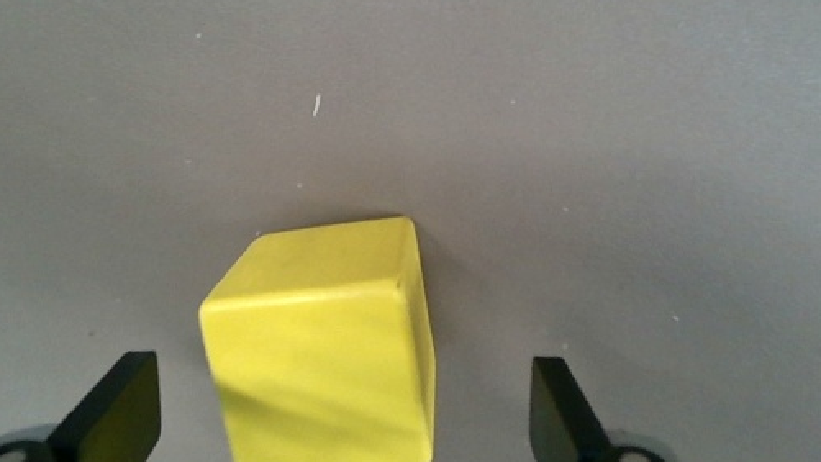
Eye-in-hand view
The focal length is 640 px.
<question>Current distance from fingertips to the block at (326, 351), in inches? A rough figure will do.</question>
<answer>1 in</answer>
